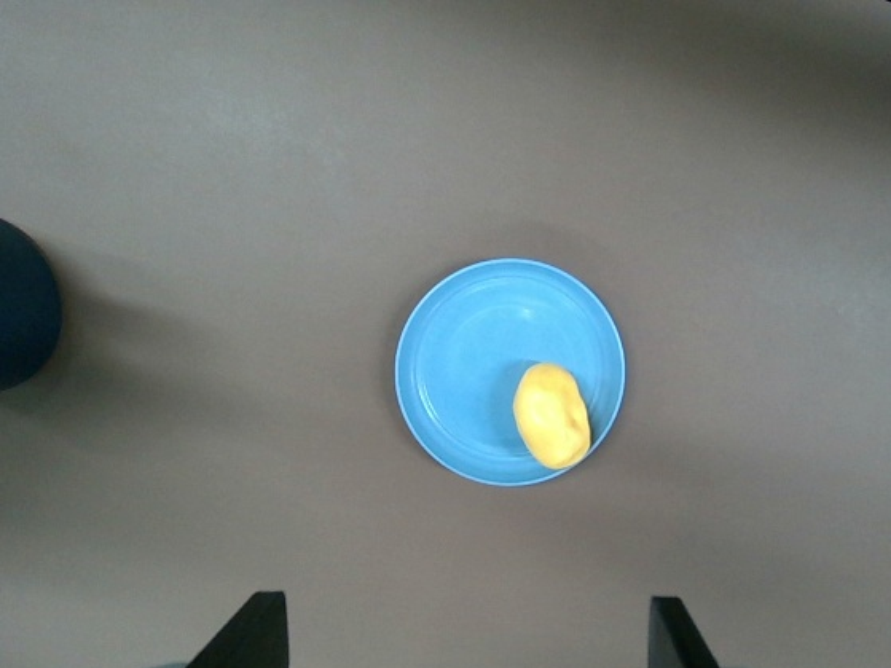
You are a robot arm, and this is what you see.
To move the plain light-blue plate at (507, 314) onto the spot where the smooth yellow-orange potato at (550, 413) is, which way and how far in camera left/right, up/down and forward/back? (in millimeters) No need to be exact.
right: 35; down: 85; back: 37
Is the smooth yellow-orange potato thinner than 100 mm across?
Yes
